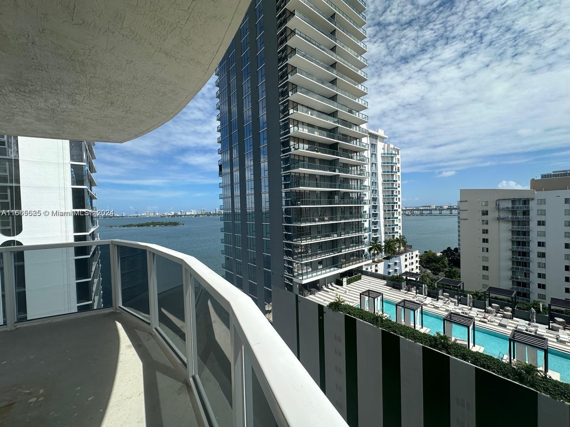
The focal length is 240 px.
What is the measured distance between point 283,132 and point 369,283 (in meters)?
12.9

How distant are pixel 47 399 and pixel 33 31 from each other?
2733mm

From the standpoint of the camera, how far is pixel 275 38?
58.4 feet

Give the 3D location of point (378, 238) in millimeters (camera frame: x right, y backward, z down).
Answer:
(14703, -37031, 3990)

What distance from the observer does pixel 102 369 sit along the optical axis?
2.20 meters

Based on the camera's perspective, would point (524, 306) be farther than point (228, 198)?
No

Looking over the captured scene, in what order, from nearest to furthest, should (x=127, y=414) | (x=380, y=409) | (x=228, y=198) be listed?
(x=127, y=414)
(x=380, y=409)
(x=228, y=198)

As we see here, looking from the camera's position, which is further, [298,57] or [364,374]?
[298,57]

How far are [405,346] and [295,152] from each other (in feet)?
43.9

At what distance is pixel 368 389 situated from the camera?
871 cm

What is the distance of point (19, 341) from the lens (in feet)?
9.04

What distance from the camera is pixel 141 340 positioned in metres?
2.72

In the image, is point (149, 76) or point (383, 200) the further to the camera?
point (383, 200)

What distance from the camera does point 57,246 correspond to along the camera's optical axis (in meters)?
3.32

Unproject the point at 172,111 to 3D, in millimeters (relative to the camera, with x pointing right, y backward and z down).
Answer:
(-1432, -3012, -1305)

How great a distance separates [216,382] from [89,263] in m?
4.35

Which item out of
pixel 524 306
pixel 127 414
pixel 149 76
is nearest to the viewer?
pixel 127 414

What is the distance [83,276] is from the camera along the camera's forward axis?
4559 mm

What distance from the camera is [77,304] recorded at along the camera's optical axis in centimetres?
353

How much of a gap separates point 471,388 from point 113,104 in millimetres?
10067

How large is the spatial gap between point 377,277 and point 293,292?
6.86 metres

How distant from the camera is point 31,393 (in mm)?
1924

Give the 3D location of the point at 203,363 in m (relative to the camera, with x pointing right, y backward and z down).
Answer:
(-0.61, -1.77, 1.13)
